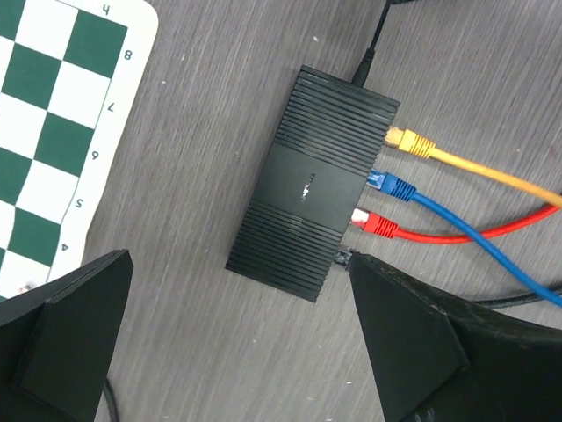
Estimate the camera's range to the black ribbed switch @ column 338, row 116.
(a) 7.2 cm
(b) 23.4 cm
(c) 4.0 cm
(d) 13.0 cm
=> b
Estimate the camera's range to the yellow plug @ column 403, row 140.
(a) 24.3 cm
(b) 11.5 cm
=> a
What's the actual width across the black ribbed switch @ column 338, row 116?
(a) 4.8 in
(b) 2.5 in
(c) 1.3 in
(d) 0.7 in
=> b
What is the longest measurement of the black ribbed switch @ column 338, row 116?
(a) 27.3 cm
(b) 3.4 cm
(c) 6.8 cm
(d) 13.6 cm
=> d
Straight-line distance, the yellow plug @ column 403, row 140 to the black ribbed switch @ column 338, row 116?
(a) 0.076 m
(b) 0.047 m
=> b
